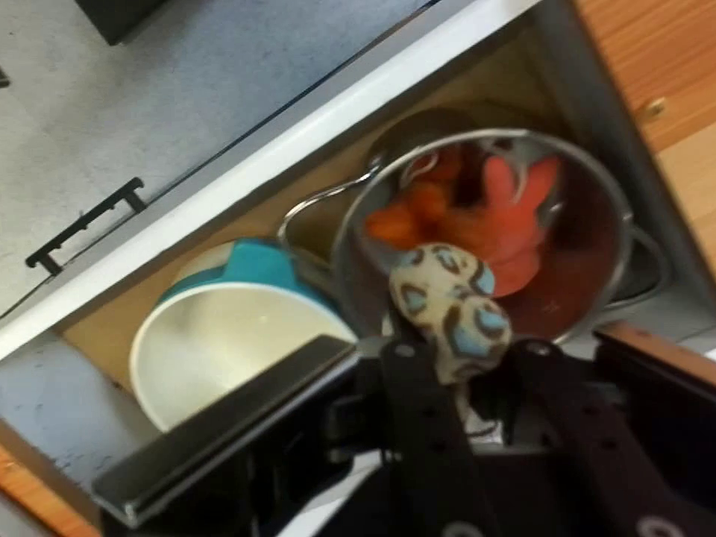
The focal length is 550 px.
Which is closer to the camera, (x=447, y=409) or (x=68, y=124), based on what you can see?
(x=447, y=409)

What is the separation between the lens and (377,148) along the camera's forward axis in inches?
10.85

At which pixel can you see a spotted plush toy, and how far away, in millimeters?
(442, 287), 152 millimeters

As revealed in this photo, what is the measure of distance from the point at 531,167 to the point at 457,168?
3.4cm

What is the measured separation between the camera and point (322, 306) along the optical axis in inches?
10.23

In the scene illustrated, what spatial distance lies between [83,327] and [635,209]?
31.9 cm

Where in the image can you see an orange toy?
[420,212]

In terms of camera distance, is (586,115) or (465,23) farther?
(586,115)

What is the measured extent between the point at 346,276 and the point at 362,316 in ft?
0.077

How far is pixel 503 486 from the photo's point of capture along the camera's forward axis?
0.088 m

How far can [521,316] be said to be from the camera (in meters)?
0.287

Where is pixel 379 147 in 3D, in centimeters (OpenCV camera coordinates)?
(1.1, -6.1, 27.5)

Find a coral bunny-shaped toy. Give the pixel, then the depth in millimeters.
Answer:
(513,231), 267 millimeters

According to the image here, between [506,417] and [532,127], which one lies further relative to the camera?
[532,127]

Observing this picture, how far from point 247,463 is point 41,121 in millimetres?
883

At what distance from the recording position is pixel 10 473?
28.7 centimetres

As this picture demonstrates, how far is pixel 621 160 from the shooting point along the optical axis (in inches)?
8.95

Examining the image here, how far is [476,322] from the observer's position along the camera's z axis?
13.6 centimetres

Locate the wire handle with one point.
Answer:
(327, 195)

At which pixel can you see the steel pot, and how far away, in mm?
[584,246], 262 mm

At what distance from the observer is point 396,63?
201mm

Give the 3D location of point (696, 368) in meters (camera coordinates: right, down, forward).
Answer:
(0.069, 0.021, 0.115)
